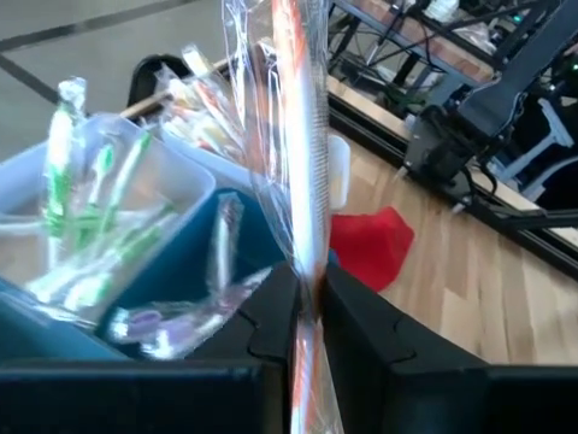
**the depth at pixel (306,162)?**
9.0 cm.

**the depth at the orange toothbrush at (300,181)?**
9.2 cm.

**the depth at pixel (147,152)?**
35.7 cm.

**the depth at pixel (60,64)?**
182.6 cm.

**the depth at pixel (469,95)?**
56.9 cm.

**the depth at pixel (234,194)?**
34.7 cm.

